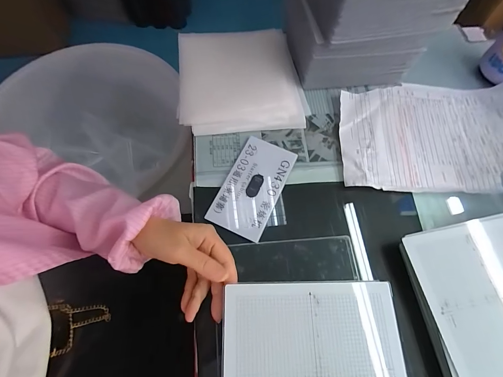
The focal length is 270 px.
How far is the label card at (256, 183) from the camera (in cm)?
39.8
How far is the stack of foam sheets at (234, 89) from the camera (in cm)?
47.7
